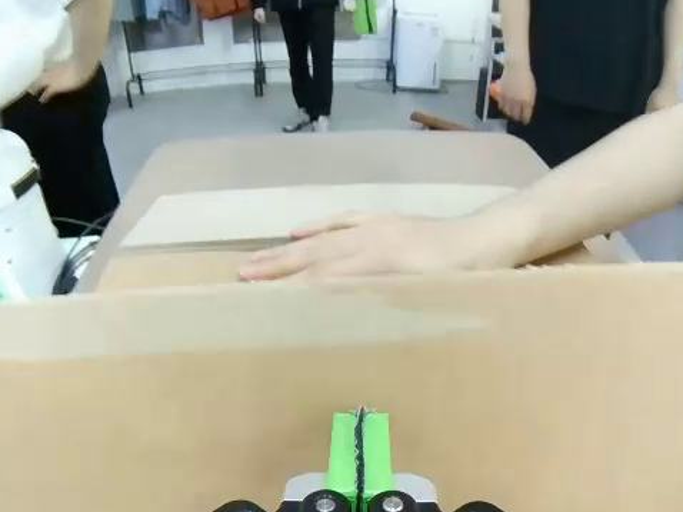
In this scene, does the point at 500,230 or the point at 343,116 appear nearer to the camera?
the point at 500,230

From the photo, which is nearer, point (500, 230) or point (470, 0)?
point (500, 230)

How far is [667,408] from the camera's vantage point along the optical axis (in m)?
0.162

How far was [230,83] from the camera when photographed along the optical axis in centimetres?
391.9

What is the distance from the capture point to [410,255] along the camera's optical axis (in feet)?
1.103

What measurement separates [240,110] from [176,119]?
1.478 ft

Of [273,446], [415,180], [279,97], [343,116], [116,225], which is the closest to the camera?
[273,446]

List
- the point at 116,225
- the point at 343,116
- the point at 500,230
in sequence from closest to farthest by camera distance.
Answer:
the point at 500,230, the point at 116,225, the point at 343,116

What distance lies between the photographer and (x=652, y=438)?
0.527 ft

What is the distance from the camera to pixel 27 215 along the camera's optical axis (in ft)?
2.023

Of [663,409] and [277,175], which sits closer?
[663,409]

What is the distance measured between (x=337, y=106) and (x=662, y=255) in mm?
2305

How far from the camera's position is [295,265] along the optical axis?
0.330m

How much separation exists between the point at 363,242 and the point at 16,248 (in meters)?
0.537

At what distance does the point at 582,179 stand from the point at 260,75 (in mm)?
3754

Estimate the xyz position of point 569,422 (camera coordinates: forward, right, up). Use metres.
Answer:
(0.160, 0.080, -0.056)

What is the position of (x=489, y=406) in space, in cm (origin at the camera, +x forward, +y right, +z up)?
(16.0, 4.9, -4.9)

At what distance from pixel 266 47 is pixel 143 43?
0.982m

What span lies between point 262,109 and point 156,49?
113.0 cm

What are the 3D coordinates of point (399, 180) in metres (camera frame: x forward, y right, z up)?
(0.663, 0.075, 0.098)

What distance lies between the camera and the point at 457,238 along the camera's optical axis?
1.131 feet

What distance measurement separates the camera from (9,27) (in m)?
0.544

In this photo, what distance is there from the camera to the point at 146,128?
327.2 centimetres
